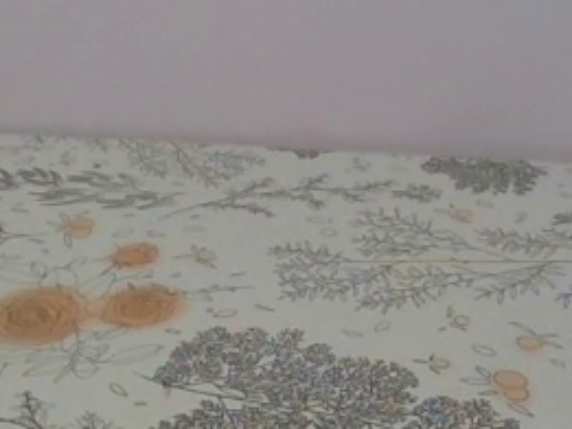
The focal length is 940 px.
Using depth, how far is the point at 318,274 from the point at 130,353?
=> 8.8 centimetres.
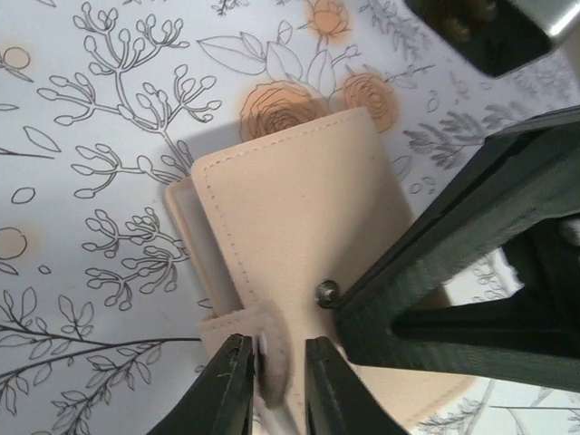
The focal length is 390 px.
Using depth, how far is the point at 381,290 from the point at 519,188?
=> 4.2 centimetres.
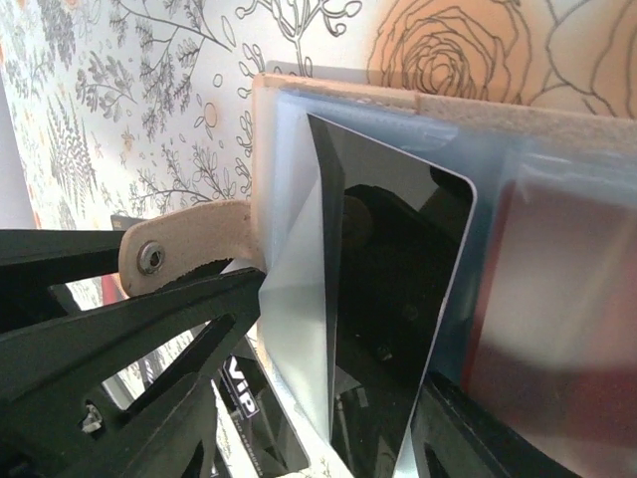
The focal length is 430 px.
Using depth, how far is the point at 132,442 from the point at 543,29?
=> 9.2 centimetres.
